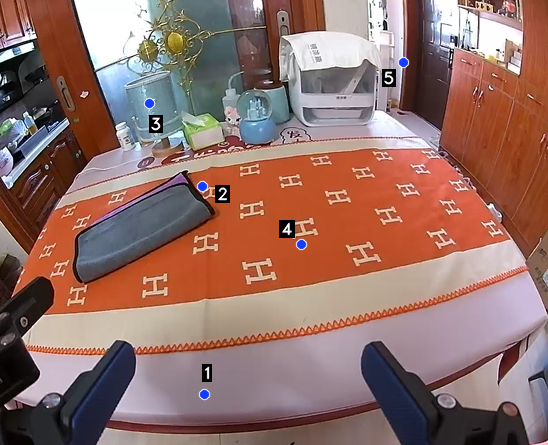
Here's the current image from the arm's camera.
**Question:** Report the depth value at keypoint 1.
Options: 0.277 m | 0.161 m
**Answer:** 0.277 m

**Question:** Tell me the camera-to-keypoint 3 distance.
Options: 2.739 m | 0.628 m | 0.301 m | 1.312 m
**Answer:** 0.628 m

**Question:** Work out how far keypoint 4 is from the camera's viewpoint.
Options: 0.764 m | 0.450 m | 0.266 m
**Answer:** 0.450 m

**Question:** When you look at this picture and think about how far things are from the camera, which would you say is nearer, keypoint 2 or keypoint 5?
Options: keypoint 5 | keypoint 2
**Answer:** keypoint 2

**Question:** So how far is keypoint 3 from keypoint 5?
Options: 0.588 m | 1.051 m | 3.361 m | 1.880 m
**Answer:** 3.361 m

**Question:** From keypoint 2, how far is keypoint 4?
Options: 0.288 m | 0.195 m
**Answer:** 0.288 m

